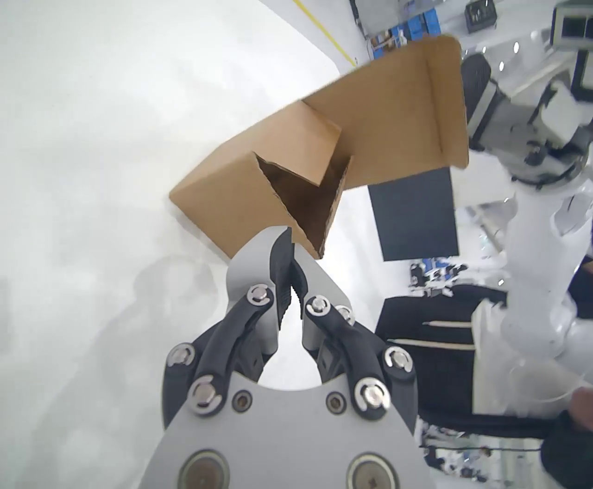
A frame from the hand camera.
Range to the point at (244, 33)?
Approx. 24.0 cm
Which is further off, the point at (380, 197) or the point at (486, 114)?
The point at (380, 197)
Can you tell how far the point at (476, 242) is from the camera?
Approx. 568.1 cm
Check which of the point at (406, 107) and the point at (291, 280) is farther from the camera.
The point at (406, 107)
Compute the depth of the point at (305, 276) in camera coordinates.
Approx. 10.3 cm
